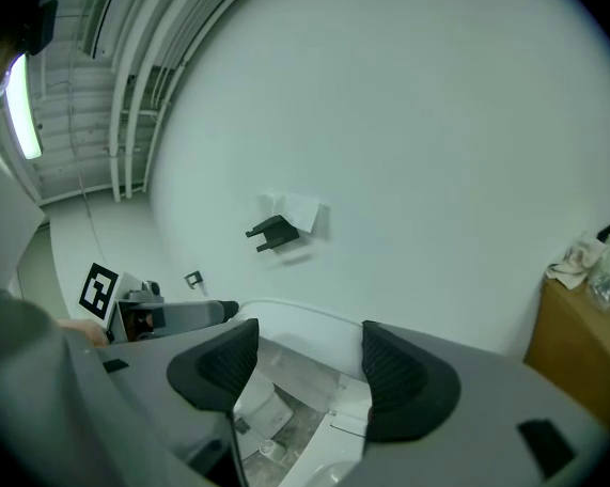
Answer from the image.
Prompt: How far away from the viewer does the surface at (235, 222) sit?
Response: 76.6 cm

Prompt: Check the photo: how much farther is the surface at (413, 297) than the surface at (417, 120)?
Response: 13.4 cm

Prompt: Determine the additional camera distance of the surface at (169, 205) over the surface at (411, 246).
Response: 93.8 cm

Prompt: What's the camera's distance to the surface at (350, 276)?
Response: 52.1 cm

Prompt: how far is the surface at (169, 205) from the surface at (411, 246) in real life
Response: 195.9 cm

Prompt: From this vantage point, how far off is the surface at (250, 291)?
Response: 86.7 cm

